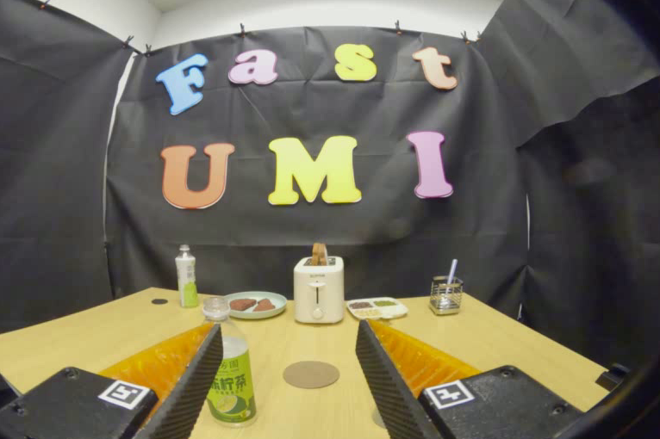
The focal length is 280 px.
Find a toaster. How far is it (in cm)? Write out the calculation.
Location: (319, 291)
Edges: (294, 290), (343, 289)
Size in pixels = sqrt((343 - 294)**2 + (290 - 289)**2) = 49 px
Real size ~ 11.8 cm
Distance = focal length * real size / size in pixels = 280 * 11.8 / 49 = 67.4 cm
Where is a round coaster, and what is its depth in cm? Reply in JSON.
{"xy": [311, 374], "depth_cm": 37.7}
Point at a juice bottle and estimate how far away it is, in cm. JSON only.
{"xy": [232, 369], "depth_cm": 24.2}
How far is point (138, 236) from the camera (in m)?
0.96
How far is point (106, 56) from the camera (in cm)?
81.1
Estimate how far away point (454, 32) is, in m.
0.95
